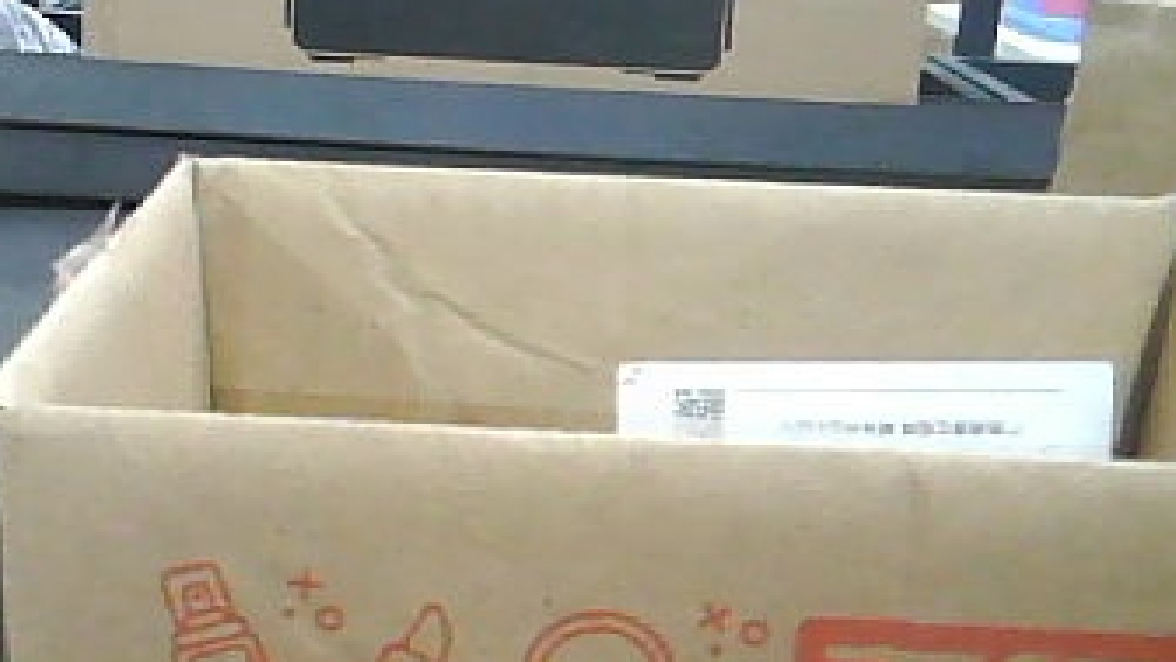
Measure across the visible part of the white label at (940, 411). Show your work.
Real size: about 10.3 cm
Edges: (617, 411), (1118, 411)
Apparent size = 1118 - 617 = 501 px
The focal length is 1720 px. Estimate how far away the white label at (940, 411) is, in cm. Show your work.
Depth = focal length * real size / apparent size = 1720 * 10.3 / 501 = 35.4 cm
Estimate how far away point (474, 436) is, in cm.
20.2
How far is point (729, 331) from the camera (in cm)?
35.7
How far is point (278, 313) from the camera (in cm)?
35.8
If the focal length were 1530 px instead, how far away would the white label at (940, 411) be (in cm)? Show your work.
Depth = focal length * real size / apparent size = 1530 * 10.3 / 501 = 31.5 cm
